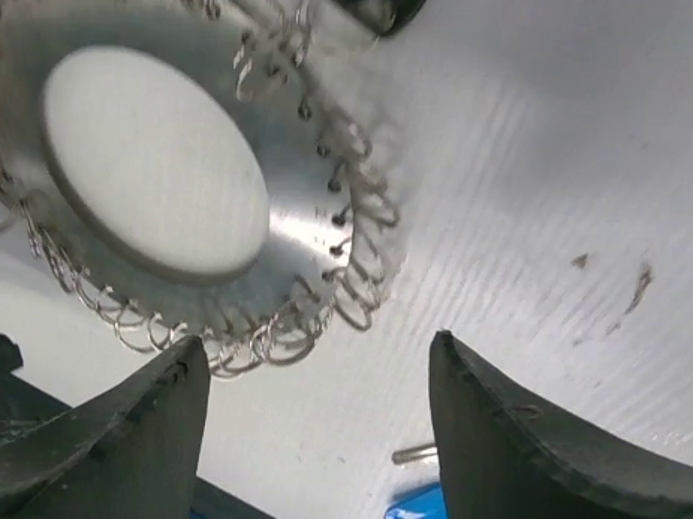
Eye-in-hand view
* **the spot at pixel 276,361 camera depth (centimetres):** 25
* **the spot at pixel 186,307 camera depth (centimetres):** 24
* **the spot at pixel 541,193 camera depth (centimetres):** 16
